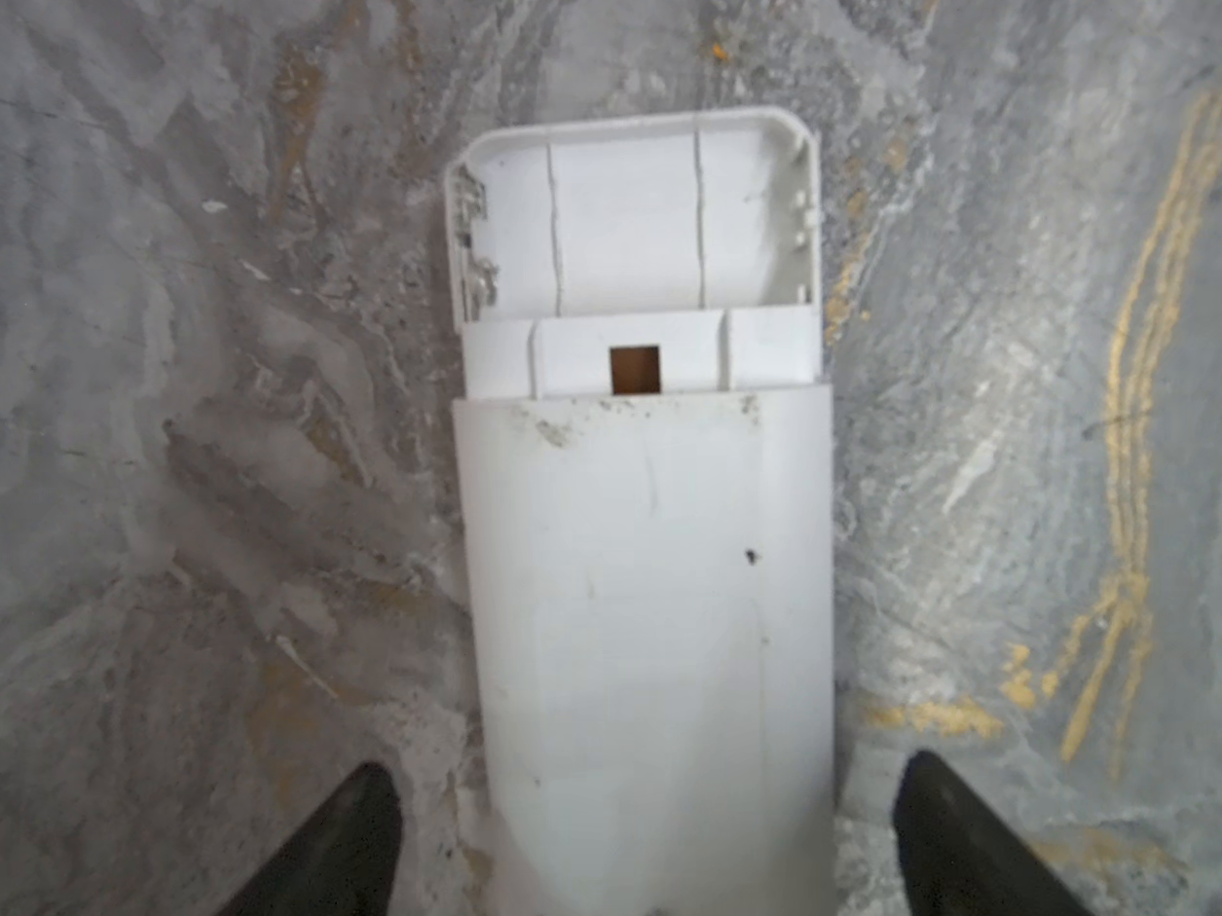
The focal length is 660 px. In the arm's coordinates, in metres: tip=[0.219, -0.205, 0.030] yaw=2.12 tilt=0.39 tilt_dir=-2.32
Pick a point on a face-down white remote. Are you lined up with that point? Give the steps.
Face-down white remote: at (642, 607)
Going straight down, the gripper lands at: (640, 794)
Error right in the picture ≈ 0.001 m
Error up in the picture ≈ 0.026 m
Picture right, in the arm's axes = (cos(yaw), sin(yaw)) = (cos(2.12), sin(2.12)) = (-0.522, 0.853)
Picture up, in the arm's axes = (-sin(yaw), cos(yaw)) = (-0.853, -0.522)
Move = error right × picture right + error up × picture up = 0.001 × (-0.522, 0.853) + 0.026 × (-0.853, -0.522) = (-0.023, -0.013) m
New position = tip + move = (0.219, -0.205) + (-0.023, -0.013) = (0.196, -0.218) m
Distance to move = √((-0.023)² + (-0.013)²) = 0.026 m
Lined up (within 0.02 m)? 0.026 ≥ 0.02, so no
